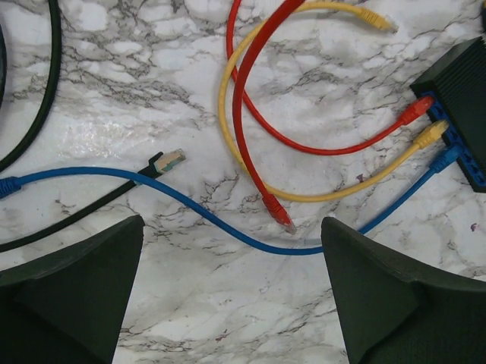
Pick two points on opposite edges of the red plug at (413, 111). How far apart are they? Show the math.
Actual size ≈ 3.8 cm
Edge pixels: (398, 122), (433, 98)
Size in pixels = √((433 - 398)² + (122 - 98)²) = 42 px
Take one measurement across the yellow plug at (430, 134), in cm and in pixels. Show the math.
Actual size ≈ 3.6 cm
Edge pixels: (418, 146), (446, 121)
Size in pixels = √((446 - 418)² + (146 - 121)²) = 38 px
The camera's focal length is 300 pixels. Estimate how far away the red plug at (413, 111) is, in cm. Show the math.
Distance = focal length · actual size / size in pixels = 300 · 3.8 / 42 = 27.1 cm
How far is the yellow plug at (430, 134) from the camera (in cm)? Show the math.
Distance = focal length · actual size / size in pixels = 300 · 3.6 / 38 = 28.4 cm
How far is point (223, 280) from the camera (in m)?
0.27
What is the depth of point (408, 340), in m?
0.07
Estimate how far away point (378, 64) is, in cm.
27.9
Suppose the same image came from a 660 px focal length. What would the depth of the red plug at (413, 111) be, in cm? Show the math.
Distance = focal length · actual size / size in pixels = 660 · 3.8 / 42 = 59.7 cm
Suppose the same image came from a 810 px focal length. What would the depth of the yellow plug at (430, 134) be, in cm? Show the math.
Distance = focal length · actual size / size in pixels = 810 · 3.6 / 38 = 76.7 cm
